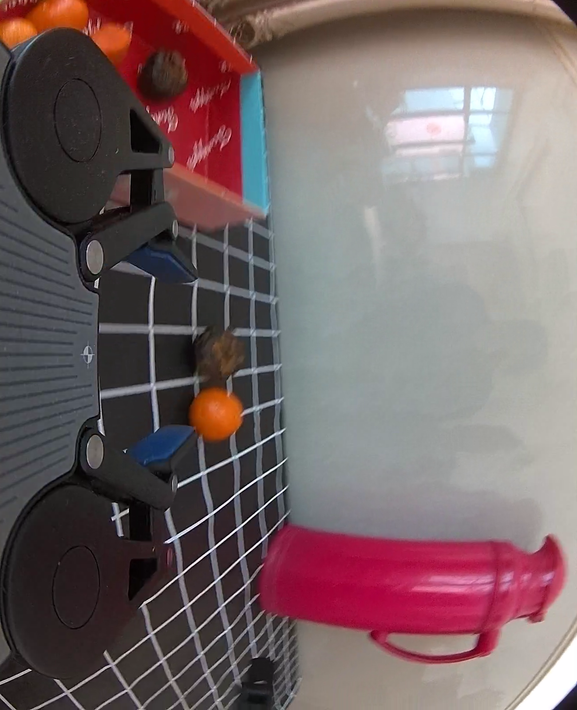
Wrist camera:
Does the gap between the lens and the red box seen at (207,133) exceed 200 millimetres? Yes
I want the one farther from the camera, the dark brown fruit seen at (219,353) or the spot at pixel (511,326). The spot at pixel (511,326)
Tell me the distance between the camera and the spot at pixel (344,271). Approx. 397 millimetres
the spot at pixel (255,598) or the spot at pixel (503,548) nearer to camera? The spot at pixel (503,548)
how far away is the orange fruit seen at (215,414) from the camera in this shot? Approx. 233 millimetres
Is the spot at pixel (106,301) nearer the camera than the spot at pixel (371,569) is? Yes
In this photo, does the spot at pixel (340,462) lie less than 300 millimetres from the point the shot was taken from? No
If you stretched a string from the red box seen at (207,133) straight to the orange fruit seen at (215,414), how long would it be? Approx. 251 millimetres
